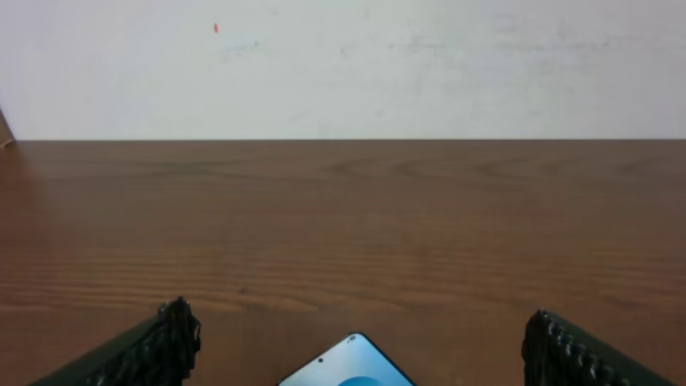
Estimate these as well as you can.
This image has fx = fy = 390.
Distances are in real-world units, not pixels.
distance from the spot at pixel 240,317 to the spot at pixel 285,270 is roughly 62 mm
The depth of the spot at pixel 285,270 is 366 mm.
Measured from the camera, the spot at pixel 56,139 is 639 mm away.
